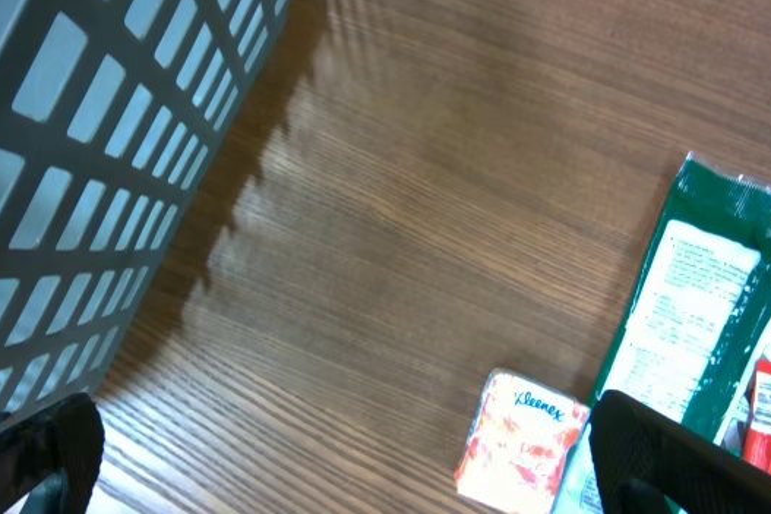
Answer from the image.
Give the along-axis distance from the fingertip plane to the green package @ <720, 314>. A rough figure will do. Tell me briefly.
6 inches or so.
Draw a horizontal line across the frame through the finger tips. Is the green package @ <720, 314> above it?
Yes.
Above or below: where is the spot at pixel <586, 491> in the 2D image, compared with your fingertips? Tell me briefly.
In the 2D image, the spot at pixel <586, 491> is below the fingertips.
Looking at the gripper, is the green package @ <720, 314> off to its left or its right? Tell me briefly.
Looks like right.
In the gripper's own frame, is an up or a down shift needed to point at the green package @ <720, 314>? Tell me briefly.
Shift down.
